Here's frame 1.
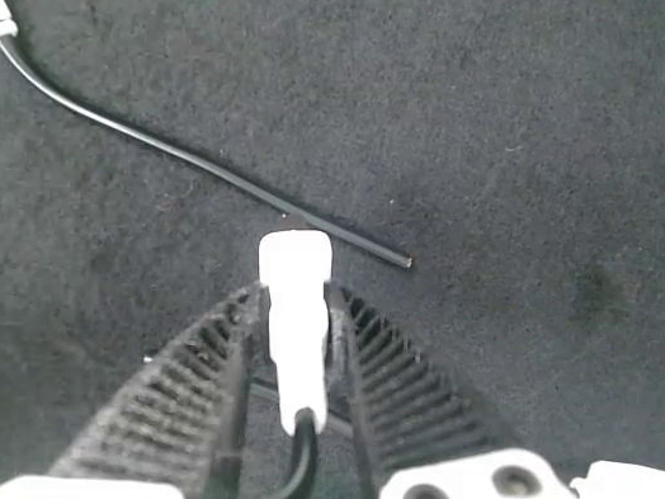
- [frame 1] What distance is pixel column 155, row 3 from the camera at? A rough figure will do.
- 159 millimetres.
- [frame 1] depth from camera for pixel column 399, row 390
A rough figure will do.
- 100 millimetres.
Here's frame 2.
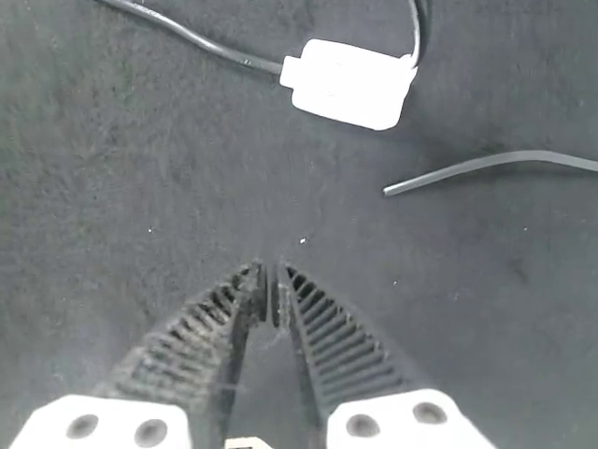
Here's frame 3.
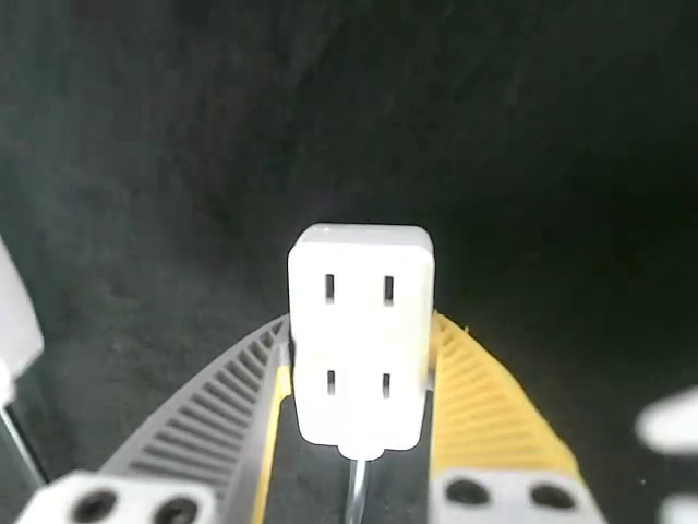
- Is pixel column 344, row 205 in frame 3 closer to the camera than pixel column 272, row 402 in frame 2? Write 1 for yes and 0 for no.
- 1
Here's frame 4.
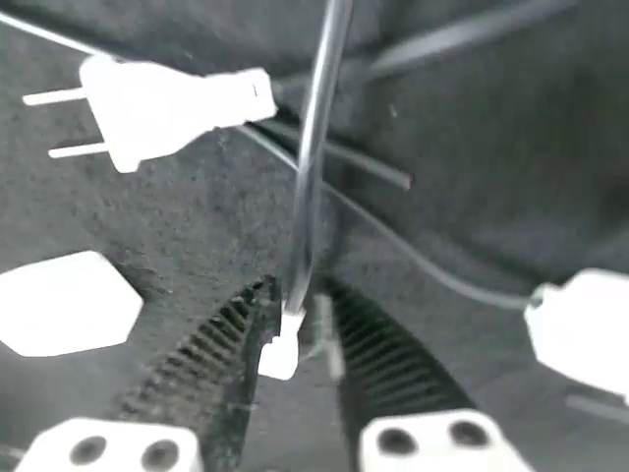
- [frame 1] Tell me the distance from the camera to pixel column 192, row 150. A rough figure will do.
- 166 millimetres.
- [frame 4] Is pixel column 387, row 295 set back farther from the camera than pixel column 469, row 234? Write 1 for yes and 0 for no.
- 1
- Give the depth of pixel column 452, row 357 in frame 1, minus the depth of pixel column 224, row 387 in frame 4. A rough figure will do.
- 91 millimetres.
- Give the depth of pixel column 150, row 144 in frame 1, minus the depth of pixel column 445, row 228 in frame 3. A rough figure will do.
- 46 millimetres.
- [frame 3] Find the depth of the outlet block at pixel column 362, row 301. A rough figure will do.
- 106 millimetres.
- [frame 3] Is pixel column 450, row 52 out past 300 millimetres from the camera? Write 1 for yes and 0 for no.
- 0
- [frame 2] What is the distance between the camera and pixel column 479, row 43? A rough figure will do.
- 209 millimetres.
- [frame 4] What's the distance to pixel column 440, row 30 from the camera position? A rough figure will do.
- 100 millimetres.
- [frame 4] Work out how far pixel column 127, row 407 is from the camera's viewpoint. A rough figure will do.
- 83 millimetres.
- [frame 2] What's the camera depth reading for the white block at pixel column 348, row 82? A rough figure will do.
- 197 millimetres.
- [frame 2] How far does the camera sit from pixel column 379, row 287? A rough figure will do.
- 216 millimetres.
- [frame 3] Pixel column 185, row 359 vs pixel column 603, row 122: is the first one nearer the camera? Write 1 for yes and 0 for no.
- 0
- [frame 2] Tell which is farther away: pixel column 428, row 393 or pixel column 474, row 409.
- Pixel column 474, row 409.
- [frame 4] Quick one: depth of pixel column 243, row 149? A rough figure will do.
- 124 millimetres.
